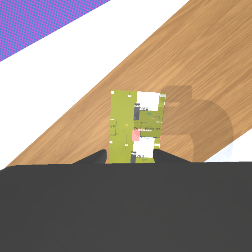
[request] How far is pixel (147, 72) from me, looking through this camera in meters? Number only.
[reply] 0.212
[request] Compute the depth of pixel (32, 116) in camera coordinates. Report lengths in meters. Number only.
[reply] 0.226
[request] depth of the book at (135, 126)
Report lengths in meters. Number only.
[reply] 0.220
